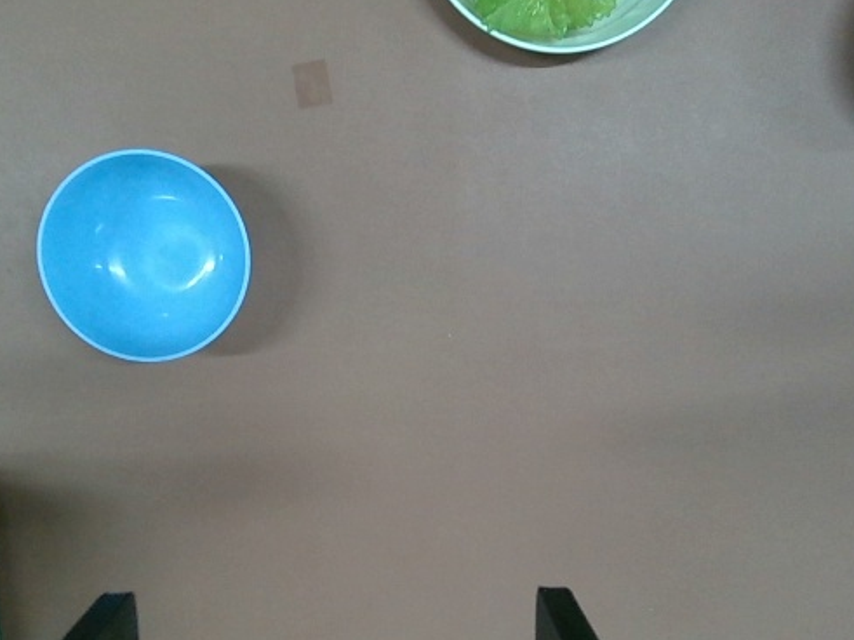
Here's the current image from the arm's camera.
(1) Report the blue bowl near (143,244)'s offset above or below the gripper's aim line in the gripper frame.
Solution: 10.7 centimetres up
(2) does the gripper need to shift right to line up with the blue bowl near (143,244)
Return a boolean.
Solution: false
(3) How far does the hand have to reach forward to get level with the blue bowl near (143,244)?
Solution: around 31.4 centimetres
